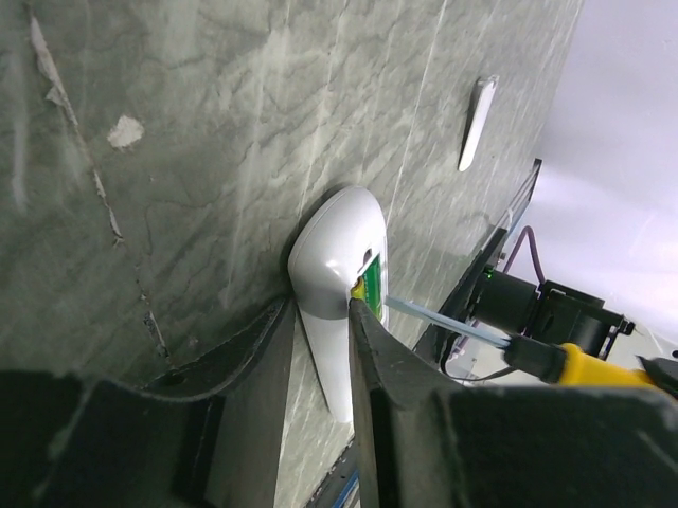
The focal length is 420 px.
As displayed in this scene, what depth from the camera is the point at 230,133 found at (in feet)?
0.334

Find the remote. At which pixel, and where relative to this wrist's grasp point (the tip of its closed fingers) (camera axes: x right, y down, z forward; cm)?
(334, 259), offset (0.5, -1.7, -1.1)

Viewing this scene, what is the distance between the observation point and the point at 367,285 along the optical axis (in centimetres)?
15.8

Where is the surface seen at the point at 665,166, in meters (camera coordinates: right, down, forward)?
(0.445, -0.122, 0.556)

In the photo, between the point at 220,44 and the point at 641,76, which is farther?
the point at 641,76

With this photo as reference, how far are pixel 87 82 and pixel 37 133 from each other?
0.012 metres

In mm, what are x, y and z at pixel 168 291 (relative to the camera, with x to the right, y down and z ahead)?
(-42, 9, 103)

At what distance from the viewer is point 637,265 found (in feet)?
2.127

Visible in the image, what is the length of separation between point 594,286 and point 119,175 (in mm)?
797

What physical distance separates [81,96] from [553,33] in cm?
45.0

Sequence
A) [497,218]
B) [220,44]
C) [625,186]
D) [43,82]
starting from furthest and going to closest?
1. [625,186]
2. [497,218]
3. [220,44]
4. [43,82]

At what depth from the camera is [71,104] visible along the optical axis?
0.229 ft

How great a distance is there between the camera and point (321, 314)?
0.504 ft

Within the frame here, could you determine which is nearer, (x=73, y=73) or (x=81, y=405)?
(x=81, y=405)

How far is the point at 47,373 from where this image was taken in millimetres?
83

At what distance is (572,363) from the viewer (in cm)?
14.2

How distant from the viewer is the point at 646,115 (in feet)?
1.764

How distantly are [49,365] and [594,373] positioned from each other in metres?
0.159
